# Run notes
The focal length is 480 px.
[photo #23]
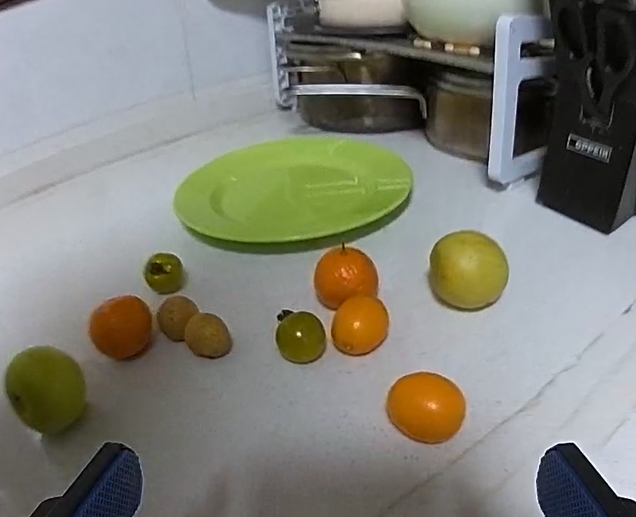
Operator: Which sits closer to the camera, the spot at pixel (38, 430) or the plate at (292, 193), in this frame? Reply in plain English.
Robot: The closer one is the spot at pixel (38, 430).
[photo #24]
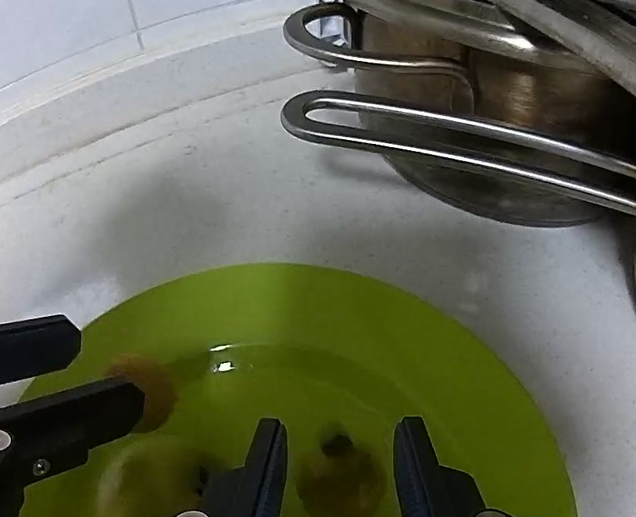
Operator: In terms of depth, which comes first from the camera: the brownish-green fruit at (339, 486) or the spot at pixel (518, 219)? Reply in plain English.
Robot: The brownish-green fruit at (339, 486), I think.
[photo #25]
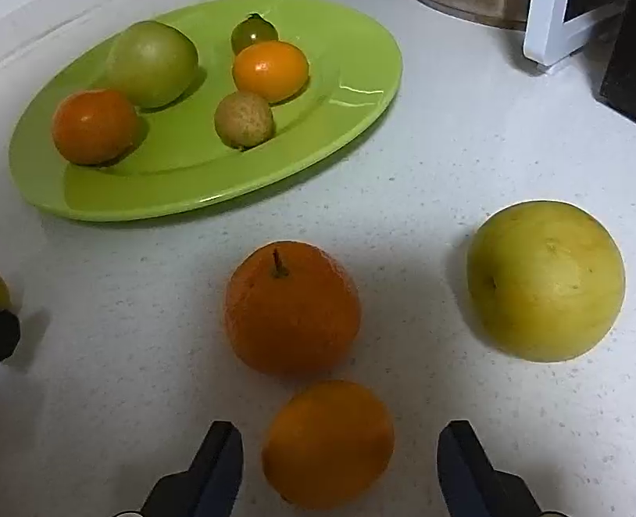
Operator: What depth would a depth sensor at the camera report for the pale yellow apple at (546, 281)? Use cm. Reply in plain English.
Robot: Roughly 11.5 centimetres from the viewpoint.
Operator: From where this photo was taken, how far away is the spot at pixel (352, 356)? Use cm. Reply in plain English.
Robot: Maybe 15.1 centimetres.
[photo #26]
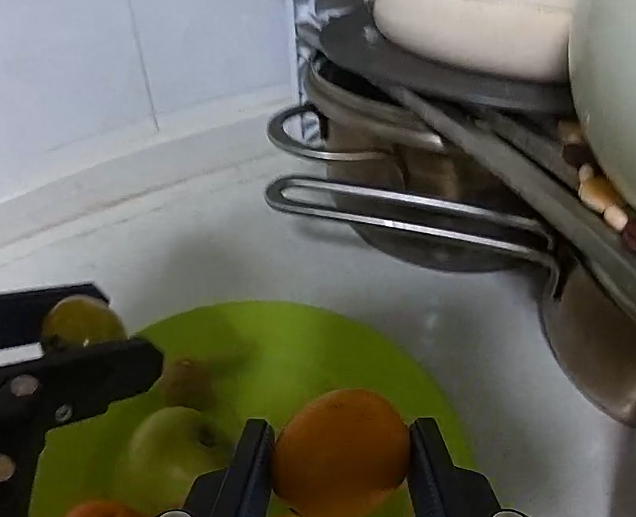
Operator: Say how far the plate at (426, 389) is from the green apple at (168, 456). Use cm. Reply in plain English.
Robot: Roughly 12.5 centimetres in a straight line.
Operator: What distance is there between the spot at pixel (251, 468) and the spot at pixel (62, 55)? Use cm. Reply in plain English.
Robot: About 35.4 centimetres apart.
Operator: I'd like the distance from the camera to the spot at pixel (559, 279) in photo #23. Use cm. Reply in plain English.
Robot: 31.7 centimetres or so.
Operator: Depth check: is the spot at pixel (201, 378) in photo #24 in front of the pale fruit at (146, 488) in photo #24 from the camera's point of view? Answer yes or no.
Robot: no
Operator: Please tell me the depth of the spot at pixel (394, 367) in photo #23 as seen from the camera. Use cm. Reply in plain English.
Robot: That's 26.3 centimetres.
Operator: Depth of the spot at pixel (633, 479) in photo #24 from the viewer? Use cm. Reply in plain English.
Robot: It's about 14.7 centimetres away.
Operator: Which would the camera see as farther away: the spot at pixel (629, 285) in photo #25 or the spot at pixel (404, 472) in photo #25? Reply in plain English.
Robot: It's the spot at pixel (629, 285) in photo #25.
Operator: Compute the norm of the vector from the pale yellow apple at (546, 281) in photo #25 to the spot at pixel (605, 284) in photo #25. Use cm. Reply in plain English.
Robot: Approximately 1.8 centimetres.
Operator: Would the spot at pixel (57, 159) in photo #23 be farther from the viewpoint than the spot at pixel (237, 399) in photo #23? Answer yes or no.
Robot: yes
